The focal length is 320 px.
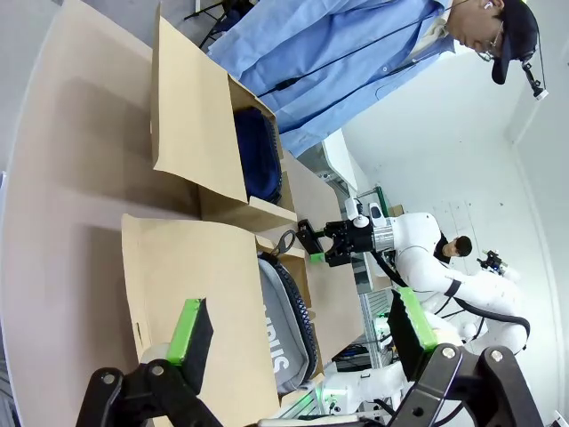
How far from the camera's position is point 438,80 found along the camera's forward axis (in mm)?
2611

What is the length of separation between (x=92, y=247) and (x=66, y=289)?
5.8 cm

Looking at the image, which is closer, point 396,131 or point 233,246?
point 233,246

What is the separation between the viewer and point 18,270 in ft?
0.701

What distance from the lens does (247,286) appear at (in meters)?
0.396

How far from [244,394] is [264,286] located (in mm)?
174

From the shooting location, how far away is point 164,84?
32.3 cm

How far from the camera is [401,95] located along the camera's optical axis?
2.796 metres

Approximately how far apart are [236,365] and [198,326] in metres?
0.244

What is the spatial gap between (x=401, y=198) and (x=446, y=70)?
157.4 centimetres

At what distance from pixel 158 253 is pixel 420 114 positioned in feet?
10.746

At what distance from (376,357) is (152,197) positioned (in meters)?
2.133

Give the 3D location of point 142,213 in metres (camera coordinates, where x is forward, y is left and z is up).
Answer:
(0.378, 0.177, 0.006)

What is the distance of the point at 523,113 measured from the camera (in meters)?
2.811

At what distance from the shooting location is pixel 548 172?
2582 millimetres

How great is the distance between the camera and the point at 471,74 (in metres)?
2.510

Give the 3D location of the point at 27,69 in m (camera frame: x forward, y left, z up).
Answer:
(0.246, 0.285, 0.164)

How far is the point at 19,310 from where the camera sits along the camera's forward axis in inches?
8.00

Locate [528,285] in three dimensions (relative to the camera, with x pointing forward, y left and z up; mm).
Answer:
(2745, -2657, -727)

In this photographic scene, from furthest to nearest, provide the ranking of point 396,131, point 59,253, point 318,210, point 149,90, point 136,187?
point 396,131 > point 318,210 > point 149,90 > point 136,187 > point 59,253

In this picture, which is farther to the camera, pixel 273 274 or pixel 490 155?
pixel 490 155

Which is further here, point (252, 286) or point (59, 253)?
point (252, 286)

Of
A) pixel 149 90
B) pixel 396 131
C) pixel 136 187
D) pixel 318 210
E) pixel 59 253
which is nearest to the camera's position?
pixel 59 253
